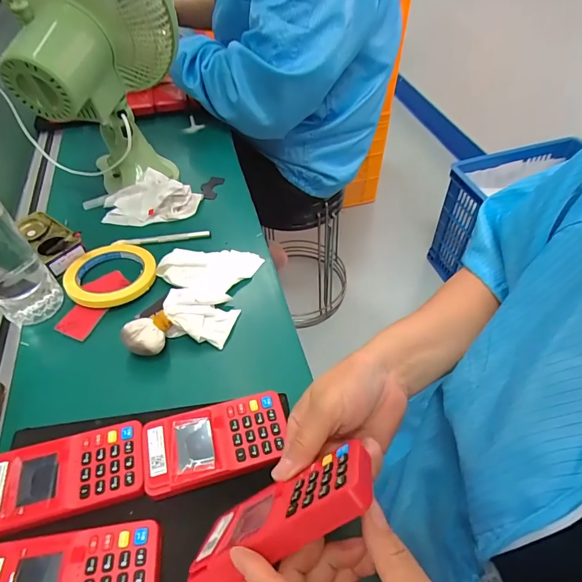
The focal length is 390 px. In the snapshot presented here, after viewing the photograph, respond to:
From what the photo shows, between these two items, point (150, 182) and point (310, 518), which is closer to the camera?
point (310, 518)

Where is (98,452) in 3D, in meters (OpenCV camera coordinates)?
(-0.161, 0.135, 0.326)

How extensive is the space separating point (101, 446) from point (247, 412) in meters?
0.125

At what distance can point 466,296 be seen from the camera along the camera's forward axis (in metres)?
0.355

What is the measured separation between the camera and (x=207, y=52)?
64.8cm

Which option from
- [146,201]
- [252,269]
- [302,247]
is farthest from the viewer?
[302,247]

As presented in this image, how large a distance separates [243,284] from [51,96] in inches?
11.50

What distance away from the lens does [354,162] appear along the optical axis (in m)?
0.873

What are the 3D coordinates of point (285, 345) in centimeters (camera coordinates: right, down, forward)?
(-0.6, 6.2, 44.6)

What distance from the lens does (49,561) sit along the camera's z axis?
276 mm

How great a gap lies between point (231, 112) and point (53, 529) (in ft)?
2.016

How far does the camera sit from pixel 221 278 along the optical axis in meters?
0.461

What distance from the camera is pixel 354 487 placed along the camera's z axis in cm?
20.8

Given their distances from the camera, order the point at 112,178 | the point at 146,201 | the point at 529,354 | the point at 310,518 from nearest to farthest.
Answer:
the point at 310,518
the point at 529,354
the point at 146,201
the point at 112,178

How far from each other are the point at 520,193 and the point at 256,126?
1.537ft

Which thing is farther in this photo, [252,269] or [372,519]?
[252,269]

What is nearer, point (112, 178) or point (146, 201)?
point (146, 201)

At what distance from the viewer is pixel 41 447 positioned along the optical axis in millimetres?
325

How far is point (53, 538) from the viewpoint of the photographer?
0.935 ft

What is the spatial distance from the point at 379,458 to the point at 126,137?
531mm

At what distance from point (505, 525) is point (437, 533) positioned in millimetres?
131

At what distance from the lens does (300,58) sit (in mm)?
626

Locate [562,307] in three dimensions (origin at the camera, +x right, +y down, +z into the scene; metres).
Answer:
(0.166, 0.010, 0.238)
